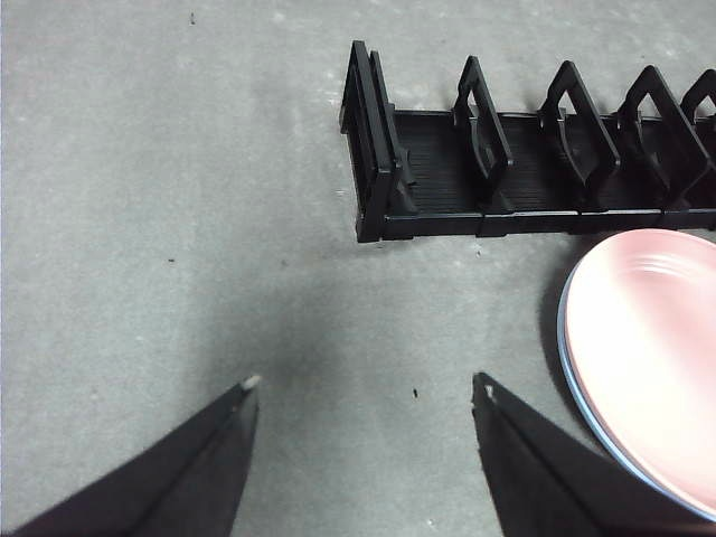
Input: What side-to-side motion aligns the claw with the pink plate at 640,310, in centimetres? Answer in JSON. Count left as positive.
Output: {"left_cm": -20.4}
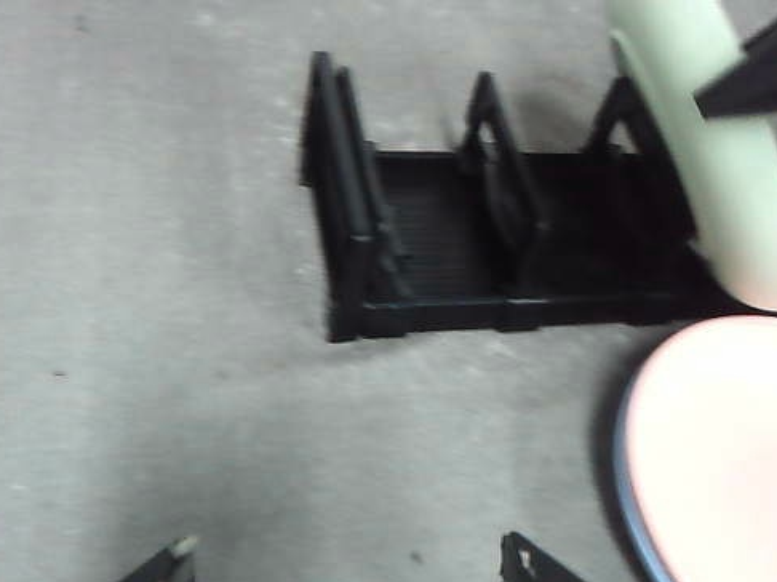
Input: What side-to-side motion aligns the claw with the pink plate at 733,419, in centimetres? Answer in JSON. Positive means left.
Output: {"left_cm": -20.2}
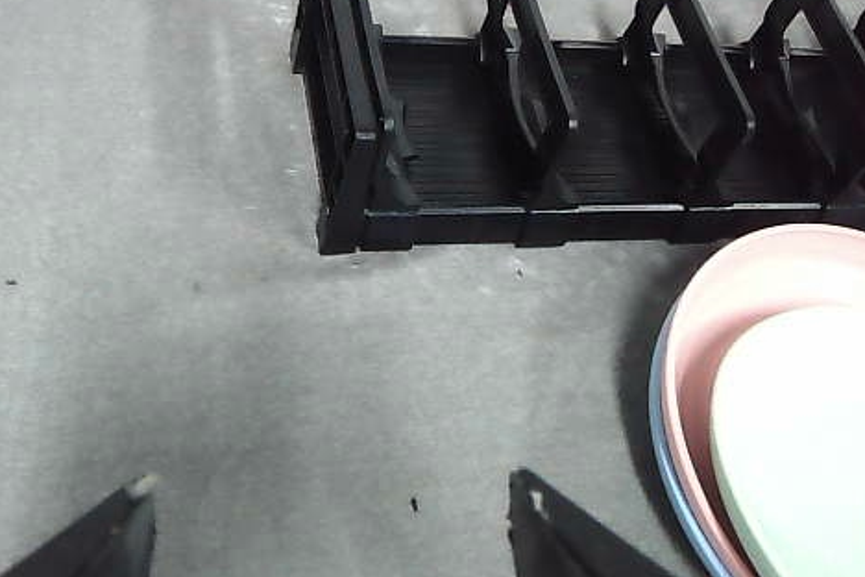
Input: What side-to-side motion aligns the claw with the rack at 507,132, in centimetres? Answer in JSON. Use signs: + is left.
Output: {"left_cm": -8.4}
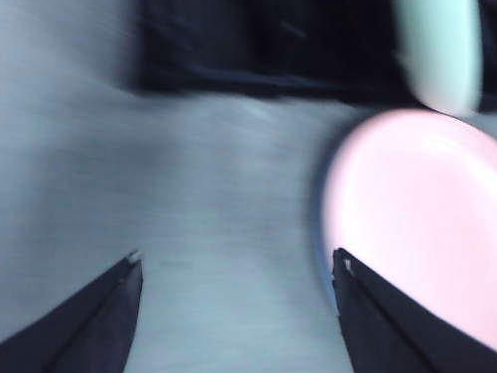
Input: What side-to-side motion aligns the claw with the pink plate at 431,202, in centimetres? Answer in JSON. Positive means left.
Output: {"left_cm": -14.8}
